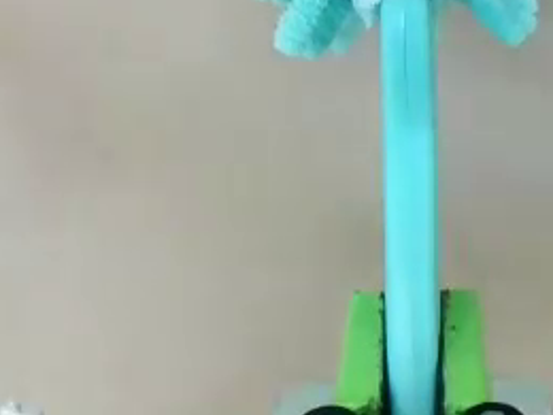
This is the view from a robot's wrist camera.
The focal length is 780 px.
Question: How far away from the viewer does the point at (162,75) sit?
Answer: Somewhere near 51.4cm.

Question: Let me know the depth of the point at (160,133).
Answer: That's 52.0cm.

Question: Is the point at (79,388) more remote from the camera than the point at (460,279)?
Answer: yes

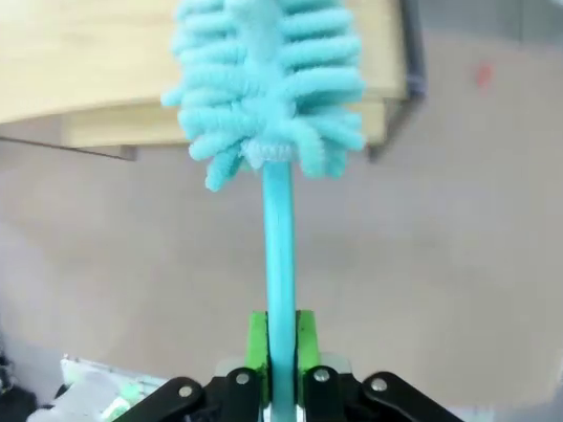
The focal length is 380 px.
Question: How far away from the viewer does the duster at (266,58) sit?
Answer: Somewhere near 11.6cm.

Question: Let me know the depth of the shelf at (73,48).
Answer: That's 27.3cm.

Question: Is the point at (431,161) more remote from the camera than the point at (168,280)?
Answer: no

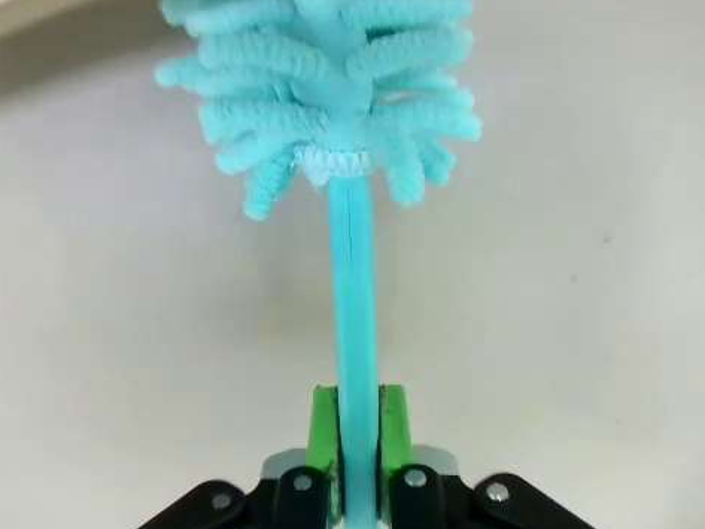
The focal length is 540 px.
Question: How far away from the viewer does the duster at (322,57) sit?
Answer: Somewhere near 11.1cm.

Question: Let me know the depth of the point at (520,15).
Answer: That's 20.5cm.

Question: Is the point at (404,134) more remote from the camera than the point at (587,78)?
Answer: no

